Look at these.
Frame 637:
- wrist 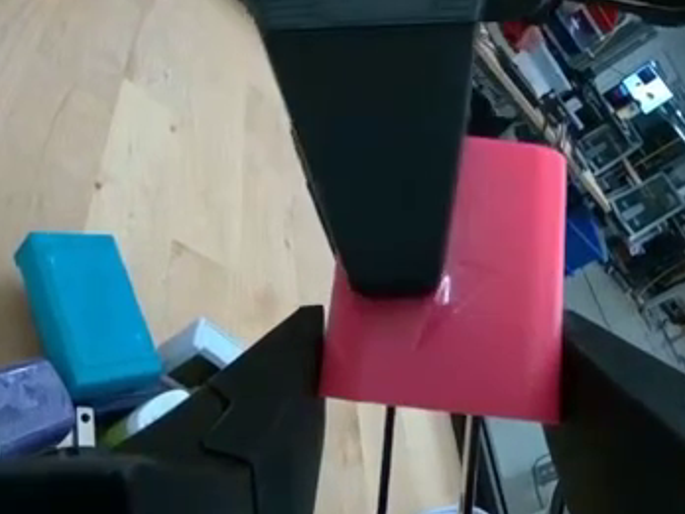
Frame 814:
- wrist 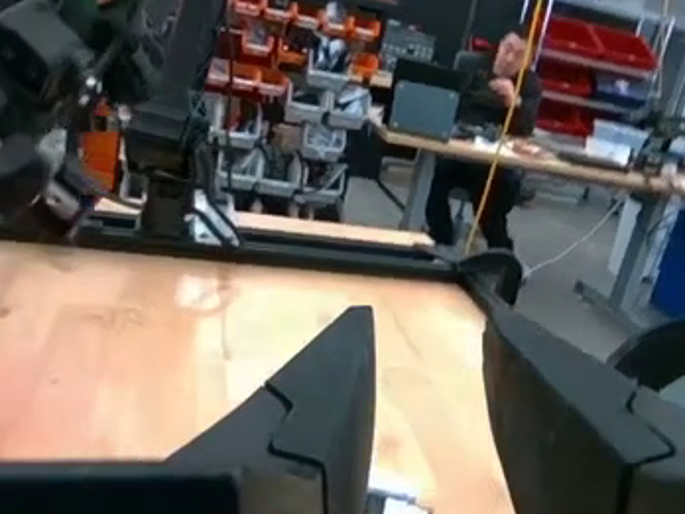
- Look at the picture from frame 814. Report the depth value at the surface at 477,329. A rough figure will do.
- 68 cm
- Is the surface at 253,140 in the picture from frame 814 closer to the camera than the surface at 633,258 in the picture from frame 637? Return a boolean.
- True
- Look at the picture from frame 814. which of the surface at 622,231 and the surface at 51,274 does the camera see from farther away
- The surface at 622,231
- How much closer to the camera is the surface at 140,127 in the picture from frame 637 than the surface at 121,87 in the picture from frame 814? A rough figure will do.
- 19 cm
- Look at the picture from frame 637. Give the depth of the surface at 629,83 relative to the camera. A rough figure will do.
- 488 cm
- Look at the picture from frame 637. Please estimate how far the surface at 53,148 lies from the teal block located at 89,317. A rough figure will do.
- 11 cm
